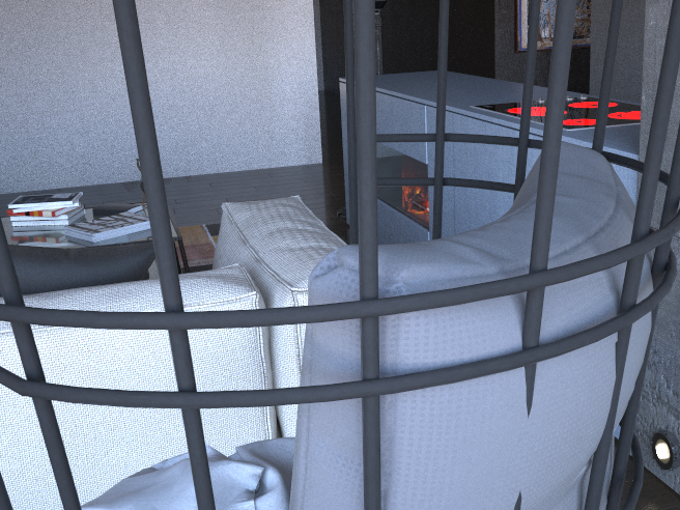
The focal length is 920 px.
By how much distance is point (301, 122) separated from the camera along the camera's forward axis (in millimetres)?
7272

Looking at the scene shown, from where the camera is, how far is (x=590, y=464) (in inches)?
30.6

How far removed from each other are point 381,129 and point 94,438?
276 cm

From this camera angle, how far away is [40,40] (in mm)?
6629

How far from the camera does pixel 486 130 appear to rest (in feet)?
10.7

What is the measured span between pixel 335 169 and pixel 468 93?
3.17 m

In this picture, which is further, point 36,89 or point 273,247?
point 36,89

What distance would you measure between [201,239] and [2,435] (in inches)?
128

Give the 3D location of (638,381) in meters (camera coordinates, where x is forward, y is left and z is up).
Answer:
(0.84, -0.27, -0.12)

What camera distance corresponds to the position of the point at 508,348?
626 mm

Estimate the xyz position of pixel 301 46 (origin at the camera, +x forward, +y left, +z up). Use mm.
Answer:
(7124, 299, 1609)

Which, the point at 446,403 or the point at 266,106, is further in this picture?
the point at 266,106

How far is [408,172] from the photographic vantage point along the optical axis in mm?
4191

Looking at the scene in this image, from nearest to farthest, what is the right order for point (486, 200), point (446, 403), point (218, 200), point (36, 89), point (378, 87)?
point (446, 403), point (486, 200), point (378, 87), point (218, 200), point (36, 89)

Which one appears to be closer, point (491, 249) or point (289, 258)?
point (491, 249)

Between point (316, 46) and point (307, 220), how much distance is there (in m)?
10.7

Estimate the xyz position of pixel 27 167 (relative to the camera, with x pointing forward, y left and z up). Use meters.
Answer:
(6.82, 2.30, 0.64)

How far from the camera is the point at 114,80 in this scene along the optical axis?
6.83m

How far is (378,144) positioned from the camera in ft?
15.1

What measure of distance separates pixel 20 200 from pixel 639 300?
356cm

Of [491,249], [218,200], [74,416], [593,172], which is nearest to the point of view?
[491,249]

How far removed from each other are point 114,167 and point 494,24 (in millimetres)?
3240

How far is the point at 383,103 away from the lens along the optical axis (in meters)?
4.38
